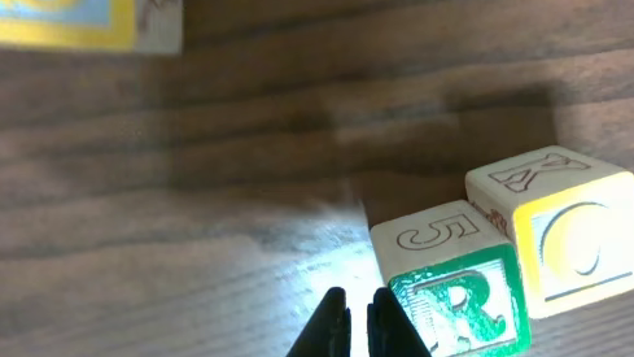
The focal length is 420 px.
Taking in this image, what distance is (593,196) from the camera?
0.09 meters

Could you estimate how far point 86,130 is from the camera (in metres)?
0.11

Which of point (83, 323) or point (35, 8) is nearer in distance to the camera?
point (35, 8)

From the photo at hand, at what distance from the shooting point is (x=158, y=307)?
0.414 ft

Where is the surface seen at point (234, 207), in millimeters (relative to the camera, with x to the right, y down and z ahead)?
(-22, 8, 119)

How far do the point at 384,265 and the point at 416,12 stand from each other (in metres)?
0.06

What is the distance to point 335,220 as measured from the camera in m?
0.12

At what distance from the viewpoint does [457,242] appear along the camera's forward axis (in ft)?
0.31

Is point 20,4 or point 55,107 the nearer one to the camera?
point 20,4

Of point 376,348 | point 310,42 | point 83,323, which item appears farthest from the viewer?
point 83,323

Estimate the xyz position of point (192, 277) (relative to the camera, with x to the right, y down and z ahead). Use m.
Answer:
(-0.035, 0.028, 0.124)

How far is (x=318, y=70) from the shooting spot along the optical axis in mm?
109

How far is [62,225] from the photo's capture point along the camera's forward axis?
11.9cm

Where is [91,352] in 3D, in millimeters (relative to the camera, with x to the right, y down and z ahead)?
(-65, 50, 130)

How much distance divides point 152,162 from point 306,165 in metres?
0.04

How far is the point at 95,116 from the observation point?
11.2 cm

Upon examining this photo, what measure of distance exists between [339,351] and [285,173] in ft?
0.17

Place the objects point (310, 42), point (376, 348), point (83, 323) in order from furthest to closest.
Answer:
point (83, 323), point (310, 42), point (376, 348)

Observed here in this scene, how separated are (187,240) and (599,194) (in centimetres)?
10.4

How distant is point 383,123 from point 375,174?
0.047 ft

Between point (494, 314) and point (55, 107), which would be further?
point (55, 107)

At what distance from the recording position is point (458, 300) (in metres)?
0.09

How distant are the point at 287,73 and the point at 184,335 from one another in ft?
0.27
